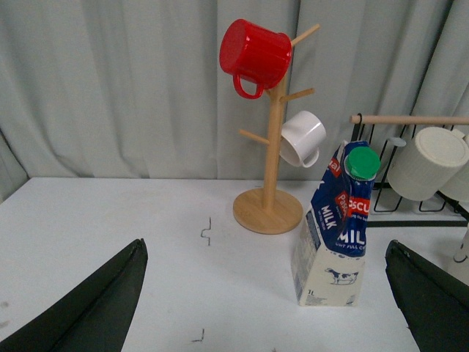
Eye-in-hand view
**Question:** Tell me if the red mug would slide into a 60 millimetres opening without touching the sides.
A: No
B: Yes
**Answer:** A

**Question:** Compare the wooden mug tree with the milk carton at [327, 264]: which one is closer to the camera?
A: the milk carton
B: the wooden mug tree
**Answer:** A

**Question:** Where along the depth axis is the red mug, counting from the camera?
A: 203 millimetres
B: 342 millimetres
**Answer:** B

